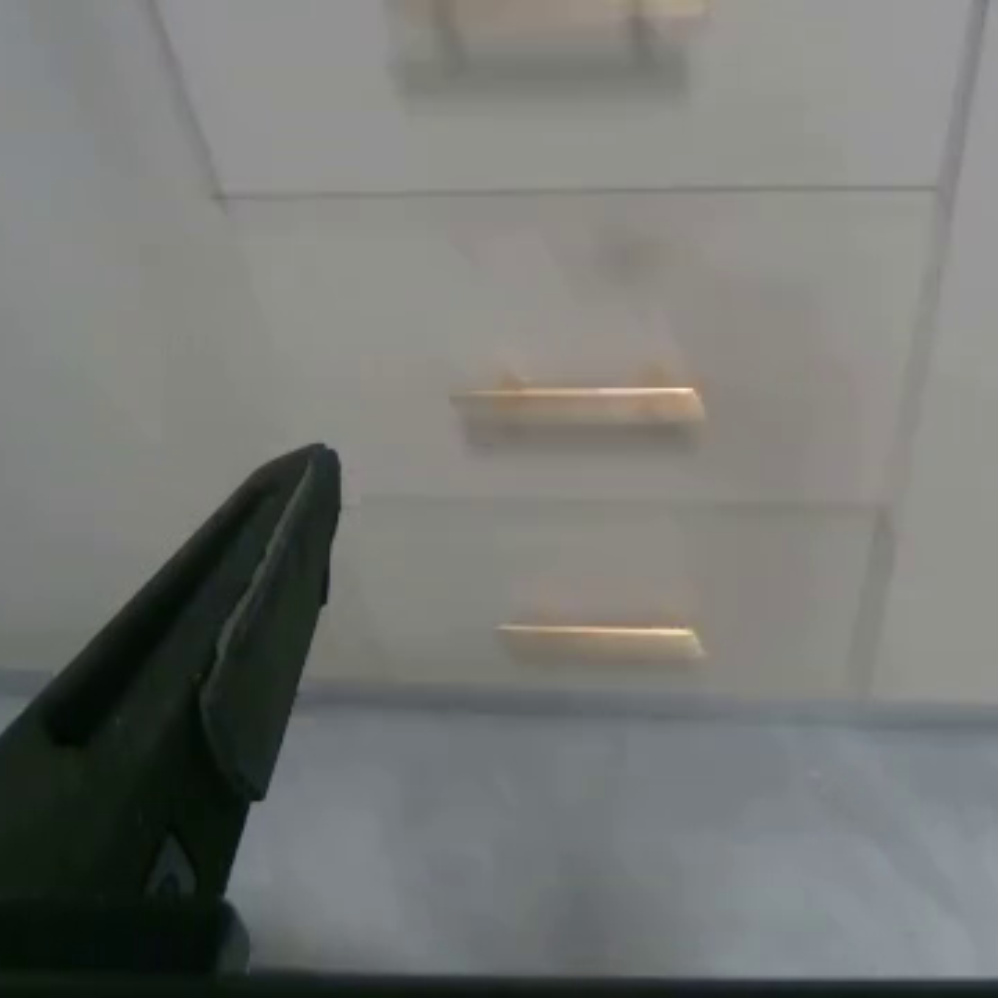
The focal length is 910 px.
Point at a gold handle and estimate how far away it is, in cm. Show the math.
Location: (591, 641)
Edges: (502, 641), (699, 645)
Span in the image = sqrt((699 - 502)^2 + (645 - 641)^2) = 197 px
Actual span: about 15.5 cm
Distance from the camera = focal length * actual span / span in the image = 910 * 15.5 / 197 = 71.6 cm
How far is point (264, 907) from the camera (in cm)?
74.9
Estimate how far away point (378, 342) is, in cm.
54.4
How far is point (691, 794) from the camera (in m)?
0.78
